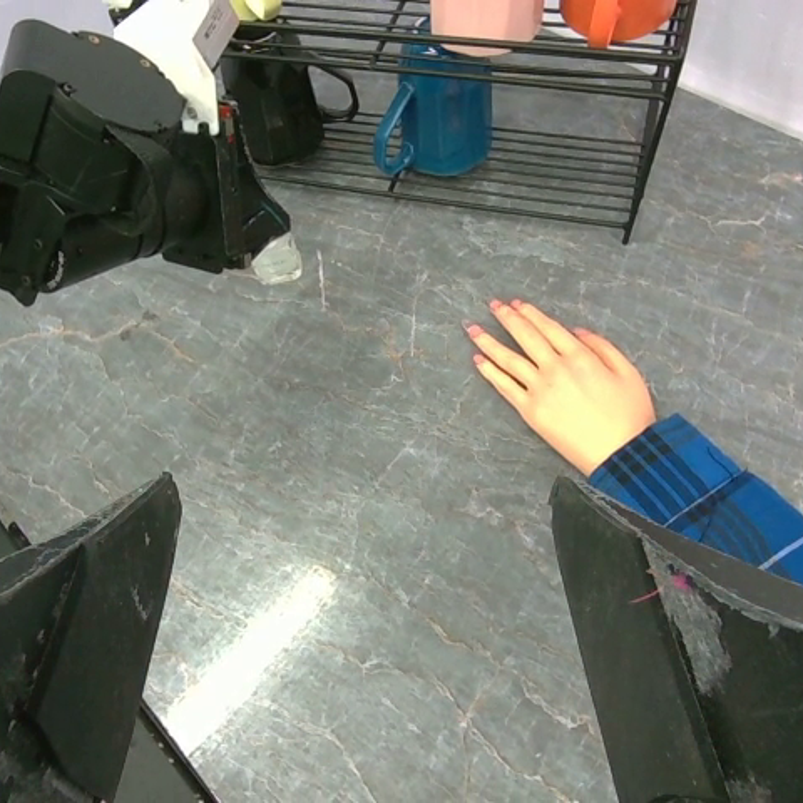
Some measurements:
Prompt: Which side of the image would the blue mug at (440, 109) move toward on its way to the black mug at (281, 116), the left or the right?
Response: left

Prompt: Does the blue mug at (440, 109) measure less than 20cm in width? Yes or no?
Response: yes

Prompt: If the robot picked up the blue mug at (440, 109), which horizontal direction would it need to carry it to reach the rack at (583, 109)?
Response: right

